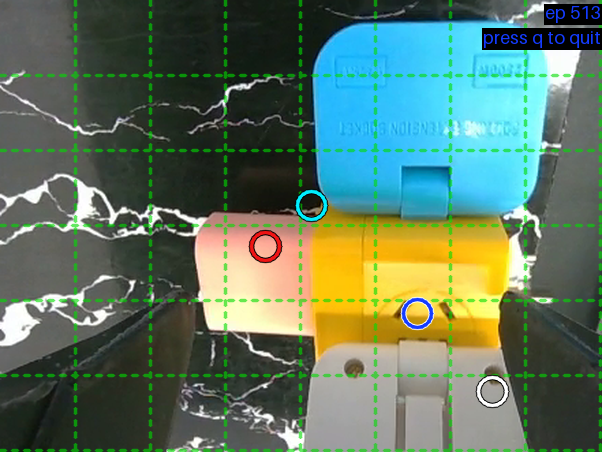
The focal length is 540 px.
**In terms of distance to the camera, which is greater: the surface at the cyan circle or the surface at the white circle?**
The surface at the cyan circle

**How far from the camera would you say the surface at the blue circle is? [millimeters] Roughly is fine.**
157mm

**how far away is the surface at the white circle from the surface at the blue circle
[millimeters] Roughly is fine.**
31mm

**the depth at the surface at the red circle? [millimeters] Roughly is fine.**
178mm

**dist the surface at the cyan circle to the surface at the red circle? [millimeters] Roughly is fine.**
43mm

